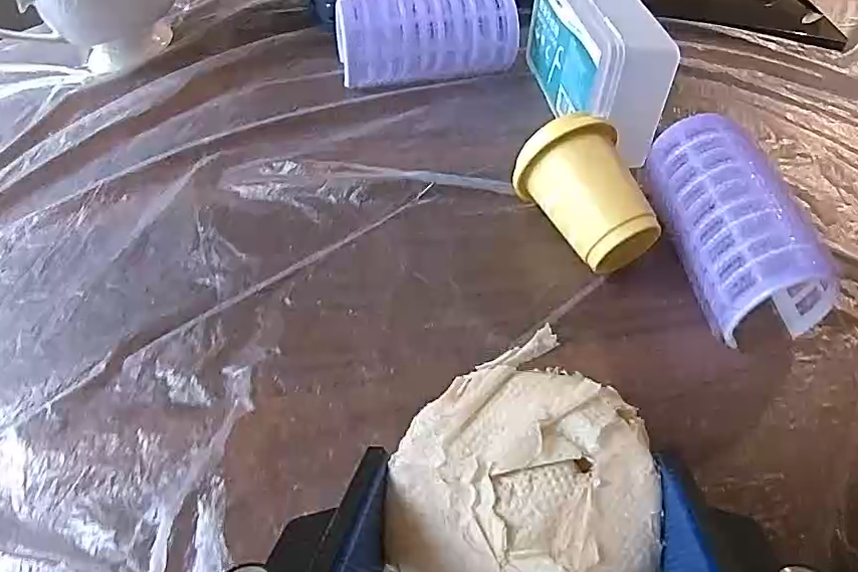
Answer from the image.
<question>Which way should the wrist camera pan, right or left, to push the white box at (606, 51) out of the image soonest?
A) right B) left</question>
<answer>B)</answer>
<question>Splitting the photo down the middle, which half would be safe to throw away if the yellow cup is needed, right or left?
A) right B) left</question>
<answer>B)</answer>
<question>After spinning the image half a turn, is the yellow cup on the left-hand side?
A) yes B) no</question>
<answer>A)</answer>
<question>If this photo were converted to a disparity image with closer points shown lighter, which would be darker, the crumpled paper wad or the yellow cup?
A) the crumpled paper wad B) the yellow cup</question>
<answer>B)</answer>
